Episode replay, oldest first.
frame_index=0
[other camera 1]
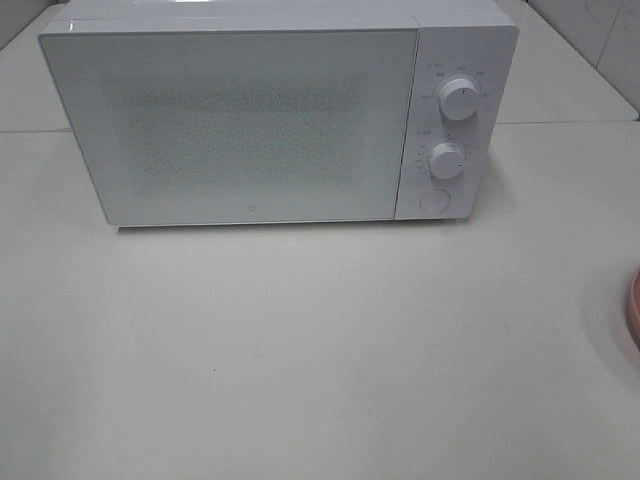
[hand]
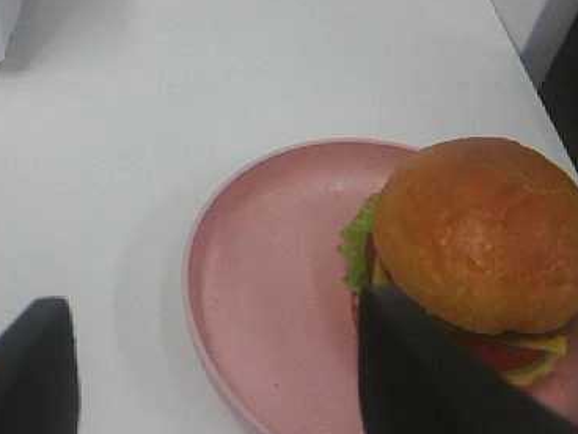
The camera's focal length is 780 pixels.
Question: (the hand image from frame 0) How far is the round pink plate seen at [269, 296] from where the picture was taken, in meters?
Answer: 0.426 metres

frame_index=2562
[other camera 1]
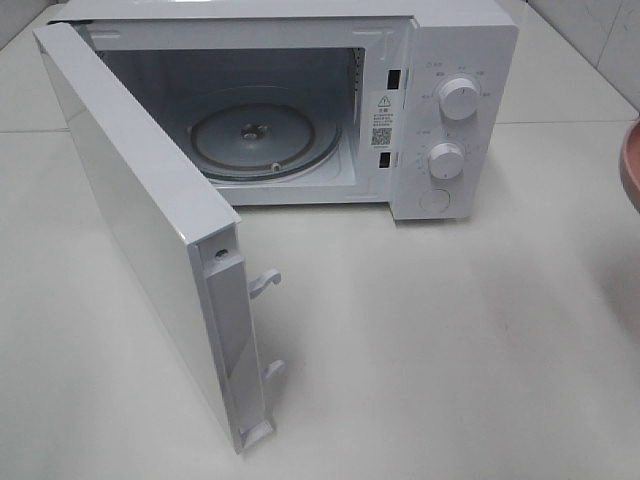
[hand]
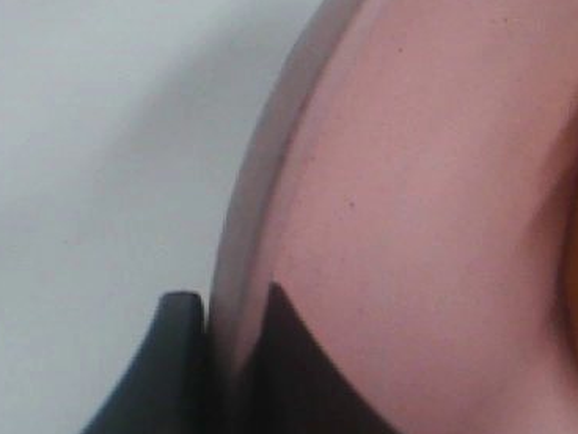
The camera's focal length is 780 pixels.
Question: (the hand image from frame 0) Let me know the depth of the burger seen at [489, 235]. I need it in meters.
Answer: 0.352 metres

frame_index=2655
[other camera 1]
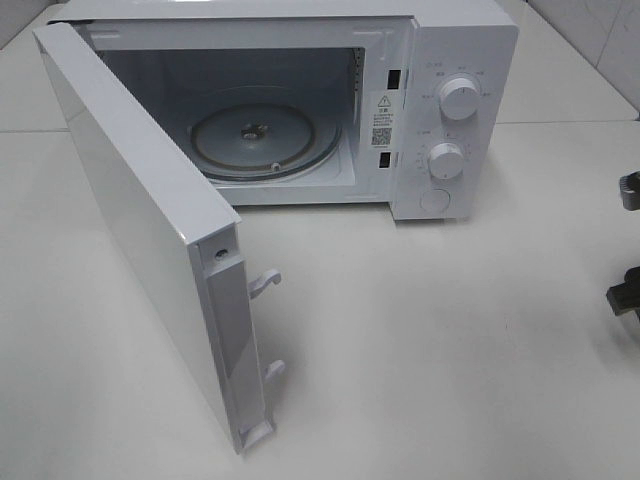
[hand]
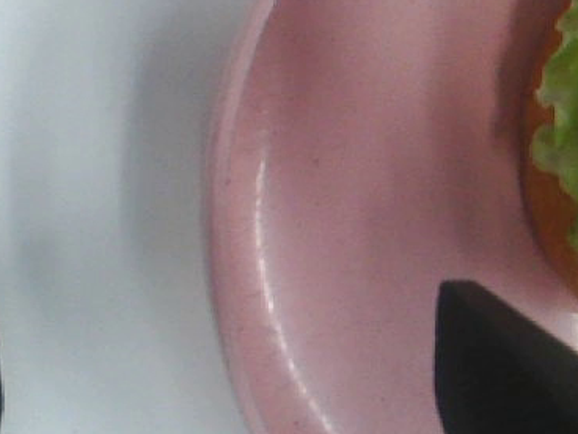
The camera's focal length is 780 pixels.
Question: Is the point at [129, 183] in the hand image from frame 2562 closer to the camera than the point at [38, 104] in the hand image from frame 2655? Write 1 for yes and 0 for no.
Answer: 0

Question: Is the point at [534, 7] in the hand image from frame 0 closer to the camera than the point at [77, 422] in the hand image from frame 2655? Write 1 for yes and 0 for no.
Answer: 0

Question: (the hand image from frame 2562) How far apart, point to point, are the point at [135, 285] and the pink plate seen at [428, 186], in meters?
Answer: 0.190 metres

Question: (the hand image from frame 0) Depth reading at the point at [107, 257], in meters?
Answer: 0.434 metres

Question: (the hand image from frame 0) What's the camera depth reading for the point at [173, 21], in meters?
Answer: 0.573 metres

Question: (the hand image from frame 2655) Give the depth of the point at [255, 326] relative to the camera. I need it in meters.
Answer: 0.186 metres

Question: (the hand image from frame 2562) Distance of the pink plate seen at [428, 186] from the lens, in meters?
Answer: 0.141 metres

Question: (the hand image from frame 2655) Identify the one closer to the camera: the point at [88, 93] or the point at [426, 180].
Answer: the point at [88, 93]

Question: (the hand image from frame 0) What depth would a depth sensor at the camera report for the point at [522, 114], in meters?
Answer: 0.560 metres

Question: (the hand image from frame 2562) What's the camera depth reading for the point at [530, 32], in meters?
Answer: 0.146 metres

